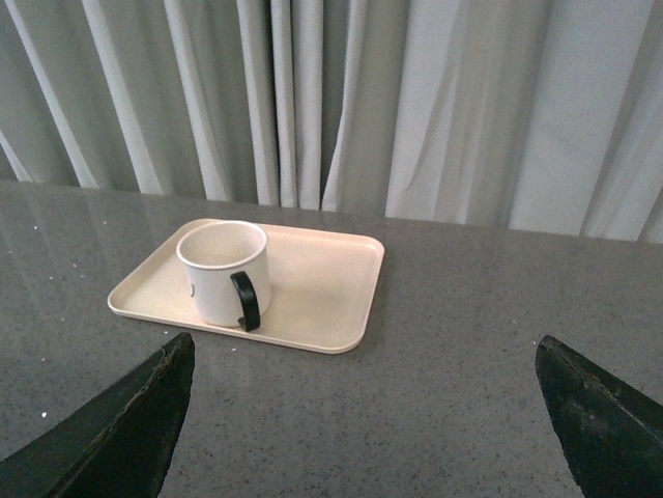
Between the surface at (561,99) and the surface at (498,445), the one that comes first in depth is the surface at (498,445).
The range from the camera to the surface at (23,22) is 0.620 meters.
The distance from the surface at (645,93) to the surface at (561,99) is 0.089 meters.
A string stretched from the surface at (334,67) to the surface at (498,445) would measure 0.494 meters.
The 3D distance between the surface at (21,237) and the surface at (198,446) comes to 0.505 meters.
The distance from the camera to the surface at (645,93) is 0.484 meters.
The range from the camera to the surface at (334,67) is 0.570 meters.
